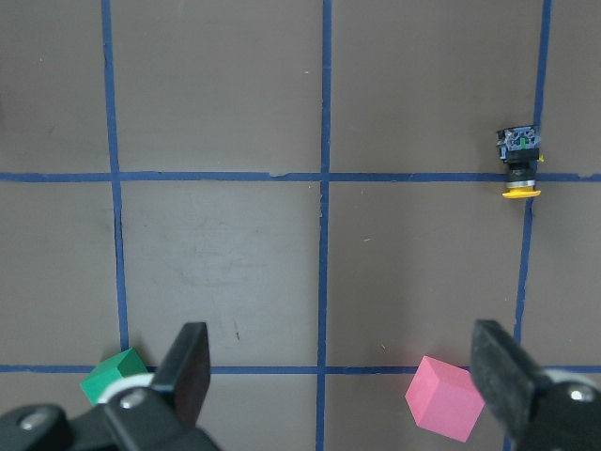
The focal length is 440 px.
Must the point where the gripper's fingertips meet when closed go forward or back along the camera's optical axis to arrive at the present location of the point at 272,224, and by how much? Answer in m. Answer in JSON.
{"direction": "forward", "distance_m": 0.350}

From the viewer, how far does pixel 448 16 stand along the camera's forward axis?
47.5 centimetres

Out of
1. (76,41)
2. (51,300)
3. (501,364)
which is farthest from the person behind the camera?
(51,300)

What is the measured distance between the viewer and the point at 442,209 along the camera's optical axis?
509 mm

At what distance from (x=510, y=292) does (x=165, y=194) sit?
0.422 metres

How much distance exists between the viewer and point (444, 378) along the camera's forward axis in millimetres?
489

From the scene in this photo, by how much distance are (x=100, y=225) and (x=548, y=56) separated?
1.770ft

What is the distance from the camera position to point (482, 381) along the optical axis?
0.445ft

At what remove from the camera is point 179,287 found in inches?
20.47

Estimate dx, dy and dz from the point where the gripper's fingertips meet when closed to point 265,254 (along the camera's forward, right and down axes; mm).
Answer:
(355, -62, -3)

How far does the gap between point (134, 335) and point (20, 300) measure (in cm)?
14.1

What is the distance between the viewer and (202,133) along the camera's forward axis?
492 millimetres

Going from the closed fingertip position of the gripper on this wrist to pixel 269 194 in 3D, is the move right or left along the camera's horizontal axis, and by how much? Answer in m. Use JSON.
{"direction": "left", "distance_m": 0.056}

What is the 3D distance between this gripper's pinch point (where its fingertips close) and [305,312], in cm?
37.4

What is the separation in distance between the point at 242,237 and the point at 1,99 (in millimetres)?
306

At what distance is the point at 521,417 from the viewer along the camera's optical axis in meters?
0.109

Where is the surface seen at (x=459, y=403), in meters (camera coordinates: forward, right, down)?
(0.476, 0.164, 0.195)

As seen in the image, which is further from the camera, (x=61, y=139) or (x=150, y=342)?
(x=150, y=342)

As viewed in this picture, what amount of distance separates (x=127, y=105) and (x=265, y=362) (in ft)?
1.108

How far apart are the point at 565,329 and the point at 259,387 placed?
381 mm

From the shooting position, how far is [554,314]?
53.0 cm

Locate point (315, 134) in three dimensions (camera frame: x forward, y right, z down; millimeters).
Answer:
(493, 8, -100)

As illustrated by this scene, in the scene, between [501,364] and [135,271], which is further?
[135,271]

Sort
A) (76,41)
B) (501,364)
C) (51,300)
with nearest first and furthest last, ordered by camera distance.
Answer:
(501,364) → (76,41) → (51,300)

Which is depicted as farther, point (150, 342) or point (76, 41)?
point (150, 342)

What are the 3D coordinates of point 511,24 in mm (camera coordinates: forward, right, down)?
(477, 221, -217)

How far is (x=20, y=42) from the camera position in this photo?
18.64 inches
